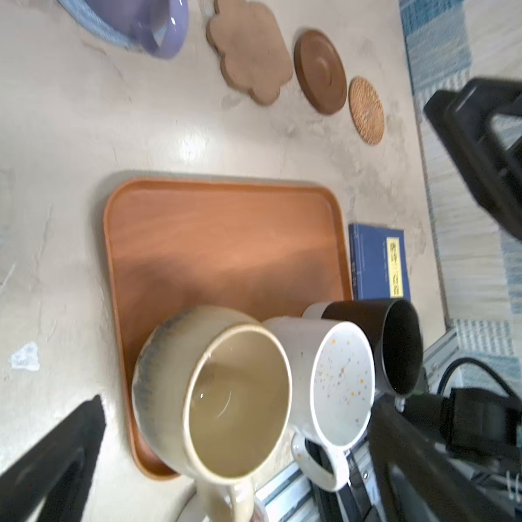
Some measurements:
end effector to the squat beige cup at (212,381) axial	112 mm
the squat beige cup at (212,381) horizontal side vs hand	Left
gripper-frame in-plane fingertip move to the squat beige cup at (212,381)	17 mm to the left, 112 mm down
